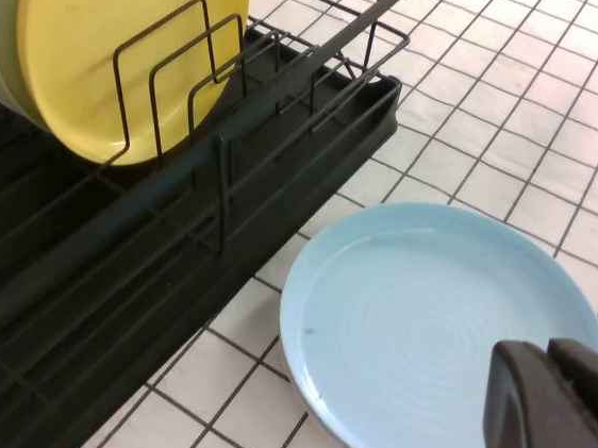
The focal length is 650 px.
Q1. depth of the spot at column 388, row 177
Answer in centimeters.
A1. ~51.4 centimeters.

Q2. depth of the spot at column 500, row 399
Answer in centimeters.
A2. ~10.8 centimeters.

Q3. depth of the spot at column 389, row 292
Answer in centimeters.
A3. ~41.6 centimeters.

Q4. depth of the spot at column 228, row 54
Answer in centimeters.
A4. ~50.1 centimeters.

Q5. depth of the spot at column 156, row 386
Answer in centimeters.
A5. ~38.9 centimeters.

